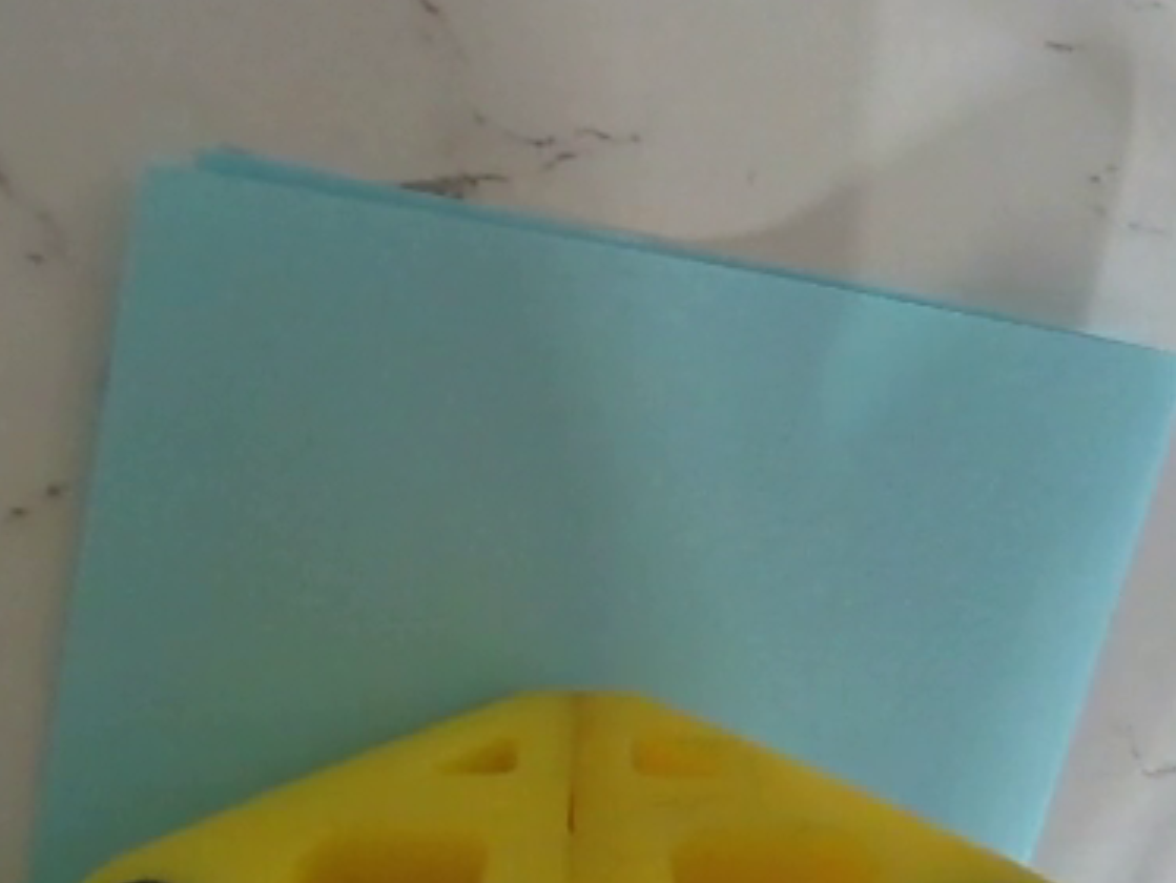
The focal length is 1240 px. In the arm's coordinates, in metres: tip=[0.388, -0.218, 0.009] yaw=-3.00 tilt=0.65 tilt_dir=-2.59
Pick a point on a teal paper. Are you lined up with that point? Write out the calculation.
Teal paper: pixel (442, 458)
Spot straight below the gripper: (572, 760)
Error right in the image ≈ -0.012 m
Error up in the image ≈ 0.028 m
Image right, in the arm's axes = (cos(yaw), sin(yaw)) = (cos(-3.00), sin(-3.00)) = (-0.990, -0.141)
Image up, in the arm's axes = (-sin(yaw), cos(yaw)) = (0.141, -0.990)
Move = error right × image right + error up × image up = -0.012 × (-0.990, -0.141) + 0.028 × (0.141, -0.990) = (0.016, -0.026) m
New position = tip + move = (0.388, -0.218) + (0.016, -0.026) = (0.404, -0.244) m
Length of the move = √(0.016² + (-0.026)²) = 0.031 m
Lined up (within 0.02 m)? 0.031 ≥ 0.02, so no
